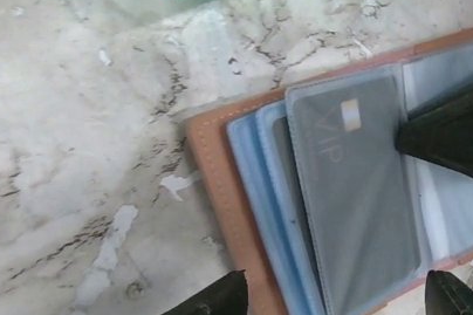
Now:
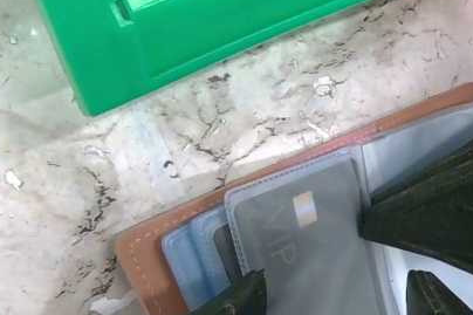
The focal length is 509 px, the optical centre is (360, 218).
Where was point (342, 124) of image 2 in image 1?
[384, 45]
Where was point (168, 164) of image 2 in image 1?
[232, 61]
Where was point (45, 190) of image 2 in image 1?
[129, 71]
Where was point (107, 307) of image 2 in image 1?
[174, 184]
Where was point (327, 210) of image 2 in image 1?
[369, 119]
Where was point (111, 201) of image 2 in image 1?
[183, 89]
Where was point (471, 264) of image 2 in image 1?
out of view
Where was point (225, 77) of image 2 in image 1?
out of view
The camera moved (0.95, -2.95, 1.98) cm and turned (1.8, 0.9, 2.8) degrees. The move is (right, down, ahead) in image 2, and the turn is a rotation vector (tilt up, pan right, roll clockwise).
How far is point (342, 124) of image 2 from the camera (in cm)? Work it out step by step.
Same point in image 1: (384, 45)
Lens distortion: small
Corrected for the turn = (384, 45) rotated by (-1.8, -0.9, -2.8) degrees = (368, 62)
Disparity in y = 62 - 124 = -62 px
Pixels from centre = 62 - 218 = -156 px
Depth = (focal length · move down - pixels from centre · move ahead) / disparity = (509 · (-2.95) - (-156) · 1.98) / (-62) = (-1501.55 - (-308.88)) / (-62) = -1192.67 / (-62) = 19.2 cm
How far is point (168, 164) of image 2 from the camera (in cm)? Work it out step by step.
Same point in image 1: (232, 61)
Lens distortion: small
Corrected for the turn = (232, 61) rotated by (-1.8, -0.9, -2.8) degrees = (218, 84)
Disparity in y = 84 - 164 = -80 px
Pixels from centre = 84 - 218 = -134 px
Depth = (focal length · move down - pixels from centre · move ahead) / disparity = (509 · (-2.95) - (-134) · 1.98) / (-80) = (-1501.55 - (-265.32)) / (-80) = -1236.23 / (-80) = 15.5 cm
